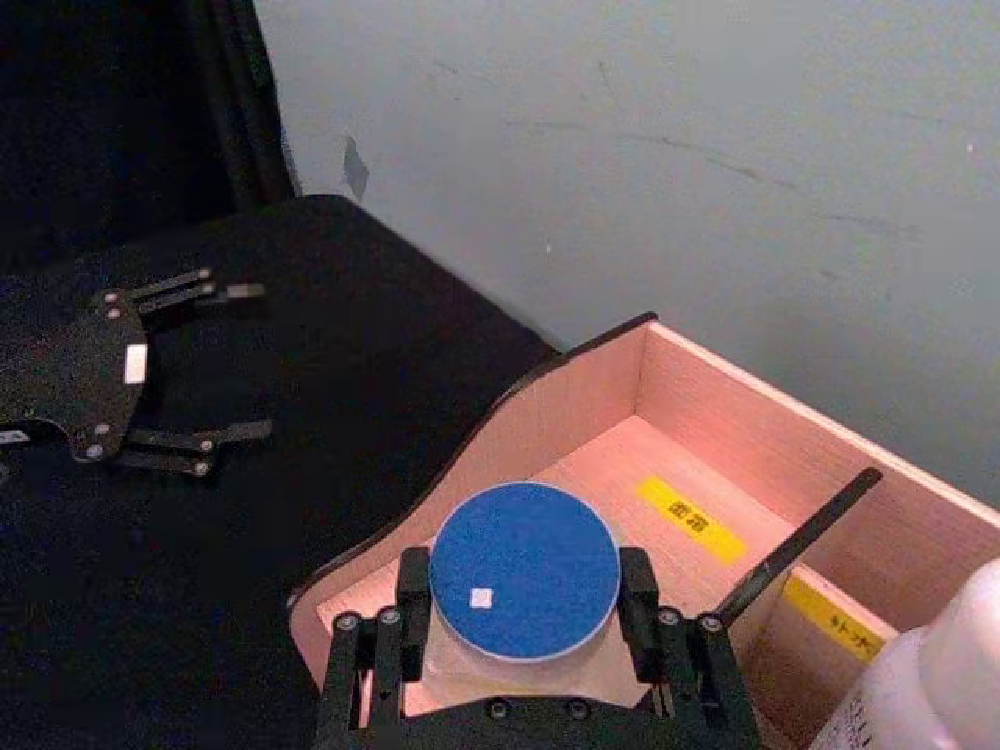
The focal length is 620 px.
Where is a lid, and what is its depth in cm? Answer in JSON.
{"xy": [524, 571], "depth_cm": 14.9}
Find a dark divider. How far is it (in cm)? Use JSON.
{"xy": [796, 539], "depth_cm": 18.8}
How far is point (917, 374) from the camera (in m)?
0.270
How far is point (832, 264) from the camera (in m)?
0.283
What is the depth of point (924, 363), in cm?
26.6
